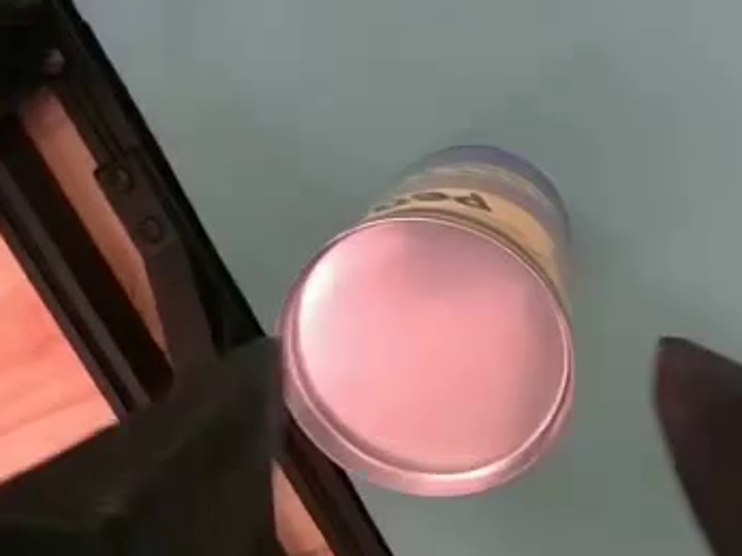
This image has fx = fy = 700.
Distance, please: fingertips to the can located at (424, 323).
Something like 5.0 cm.
